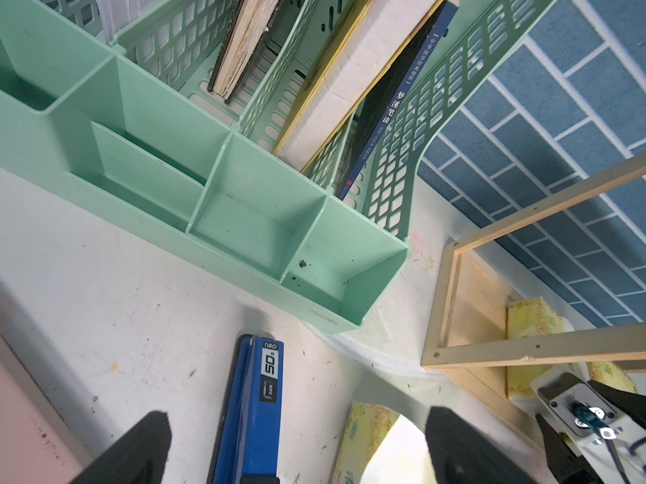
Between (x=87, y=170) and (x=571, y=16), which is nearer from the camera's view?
(x=87, y=170)

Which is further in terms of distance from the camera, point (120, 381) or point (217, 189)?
point (217, 189)

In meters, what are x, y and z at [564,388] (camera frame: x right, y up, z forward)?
(0.234, -0.135, 0.281)

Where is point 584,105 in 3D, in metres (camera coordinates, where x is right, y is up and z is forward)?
(0.304, 0.148, 0.361)

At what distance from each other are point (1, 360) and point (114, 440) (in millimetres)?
79

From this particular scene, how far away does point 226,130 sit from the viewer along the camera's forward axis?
18.6cm

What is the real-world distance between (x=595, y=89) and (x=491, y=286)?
0.774 ft

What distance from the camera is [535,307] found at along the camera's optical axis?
0.365m

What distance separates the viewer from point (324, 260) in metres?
0.281

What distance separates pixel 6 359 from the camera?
5.20 inches

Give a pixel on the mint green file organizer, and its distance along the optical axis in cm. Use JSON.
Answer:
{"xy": [254, 234], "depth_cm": 23.4}

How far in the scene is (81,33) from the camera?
0.157 metres

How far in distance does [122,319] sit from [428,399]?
0.305 m

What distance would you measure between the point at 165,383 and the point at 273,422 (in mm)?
85

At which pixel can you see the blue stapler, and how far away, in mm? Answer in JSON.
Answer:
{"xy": [254, 410], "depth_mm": 168}

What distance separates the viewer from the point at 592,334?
0.685ft

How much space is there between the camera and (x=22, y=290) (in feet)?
0.530

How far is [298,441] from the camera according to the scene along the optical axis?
21.4cm

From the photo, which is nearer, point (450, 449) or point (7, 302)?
point (450, 449)
